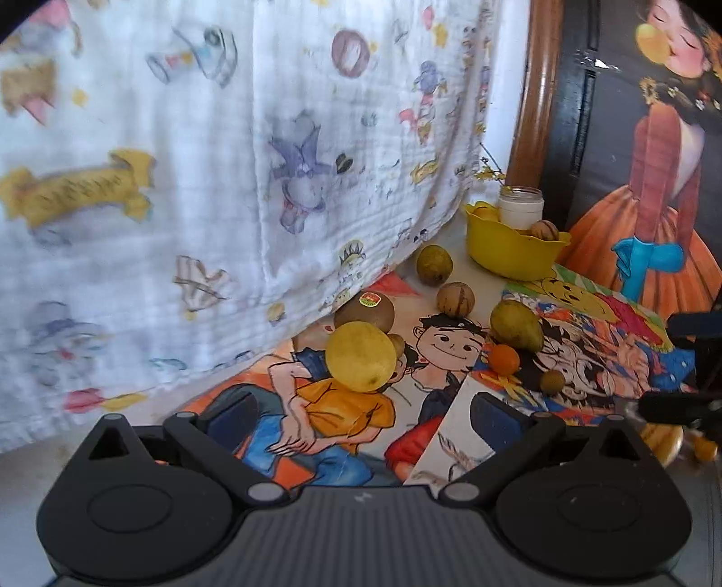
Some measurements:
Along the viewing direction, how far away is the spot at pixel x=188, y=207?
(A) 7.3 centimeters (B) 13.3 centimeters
B

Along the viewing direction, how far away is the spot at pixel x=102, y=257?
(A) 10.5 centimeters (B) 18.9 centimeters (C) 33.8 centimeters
A

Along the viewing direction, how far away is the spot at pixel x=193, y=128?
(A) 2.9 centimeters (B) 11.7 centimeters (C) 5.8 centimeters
B

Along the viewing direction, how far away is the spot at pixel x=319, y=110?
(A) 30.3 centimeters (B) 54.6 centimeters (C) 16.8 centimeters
C

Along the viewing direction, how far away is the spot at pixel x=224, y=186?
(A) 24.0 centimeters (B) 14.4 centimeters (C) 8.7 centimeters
B

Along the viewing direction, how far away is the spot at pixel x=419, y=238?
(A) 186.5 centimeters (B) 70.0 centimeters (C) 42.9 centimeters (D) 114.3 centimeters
C

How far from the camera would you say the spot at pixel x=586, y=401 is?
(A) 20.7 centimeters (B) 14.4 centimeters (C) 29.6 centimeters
C

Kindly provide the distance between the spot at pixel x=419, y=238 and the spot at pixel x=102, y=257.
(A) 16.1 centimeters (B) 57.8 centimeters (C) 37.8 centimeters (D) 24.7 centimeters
C

